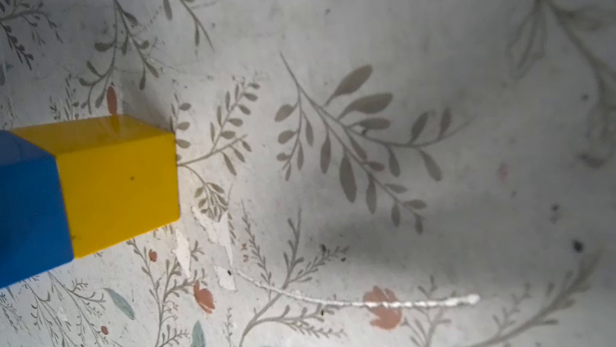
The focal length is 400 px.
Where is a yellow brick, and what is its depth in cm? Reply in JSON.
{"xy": [116, 157], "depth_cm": 12.5}
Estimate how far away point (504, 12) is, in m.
0.074
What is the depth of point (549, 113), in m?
0.075
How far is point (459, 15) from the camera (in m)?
0.078
